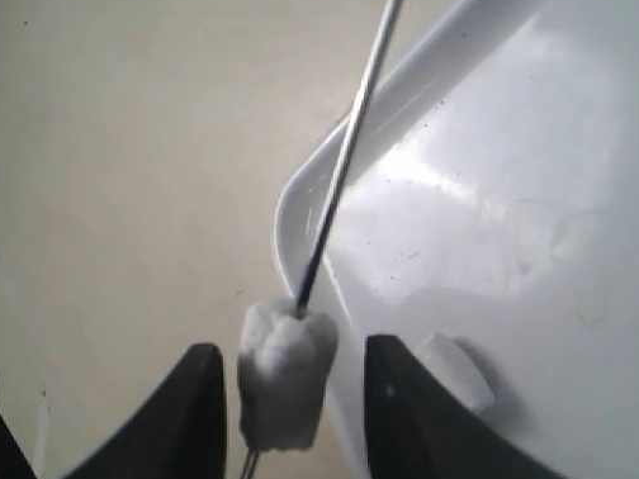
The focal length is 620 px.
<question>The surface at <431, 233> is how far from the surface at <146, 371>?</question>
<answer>20.9 cm</answer>
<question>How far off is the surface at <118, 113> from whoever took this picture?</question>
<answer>38.0 cm</answer>
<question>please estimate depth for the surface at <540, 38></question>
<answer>18.0 cm</answer>
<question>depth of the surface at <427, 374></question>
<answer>10.0 cm</answer>
